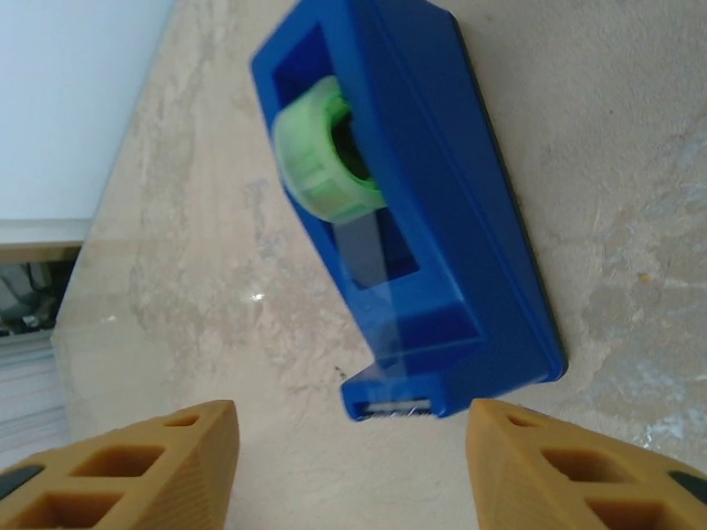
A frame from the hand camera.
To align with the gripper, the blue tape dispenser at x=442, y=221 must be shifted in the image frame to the left.
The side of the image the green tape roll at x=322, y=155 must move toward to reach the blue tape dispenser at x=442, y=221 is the right.
